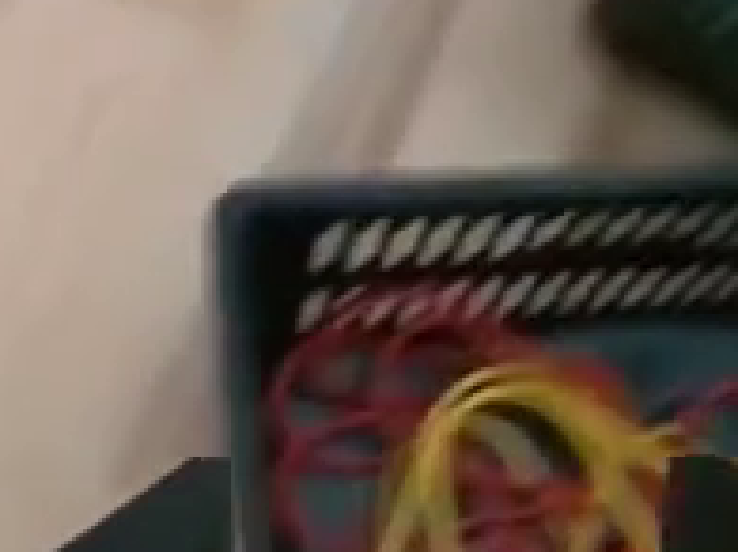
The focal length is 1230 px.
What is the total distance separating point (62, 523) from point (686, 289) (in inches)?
5.30

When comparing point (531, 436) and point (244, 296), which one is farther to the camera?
point (531, 436)

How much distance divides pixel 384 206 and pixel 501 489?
0.07m

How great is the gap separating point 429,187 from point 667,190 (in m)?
0.04

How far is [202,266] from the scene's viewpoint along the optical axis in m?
0.26

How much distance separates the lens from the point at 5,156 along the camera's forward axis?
25.6cm

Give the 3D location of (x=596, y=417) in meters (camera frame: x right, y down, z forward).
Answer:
(0.045, 0.029, 0.246)

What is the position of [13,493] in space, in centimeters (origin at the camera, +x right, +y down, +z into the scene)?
(-6.9, 4.2, 23.3)

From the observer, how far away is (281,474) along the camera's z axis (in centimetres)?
23.9

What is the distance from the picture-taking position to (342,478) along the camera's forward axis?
24.2 cm

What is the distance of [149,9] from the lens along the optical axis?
27.4 centimetres

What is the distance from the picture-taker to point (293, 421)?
24.3 centimetres

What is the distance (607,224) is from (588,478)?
0.05 m

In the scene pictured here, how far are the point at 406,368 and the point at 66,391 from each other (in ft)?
0.23

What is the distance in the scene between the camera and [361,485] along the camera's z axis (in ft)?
0.79

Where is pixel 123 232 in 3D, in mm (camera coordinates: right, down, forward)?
(-52, -9, 255)

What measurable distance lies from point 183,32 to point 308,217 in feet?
0.28

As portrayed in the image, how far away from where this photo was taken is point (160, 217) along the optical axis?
0.26 meters

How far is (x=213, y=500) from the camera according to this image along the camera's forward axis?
0.09 meters
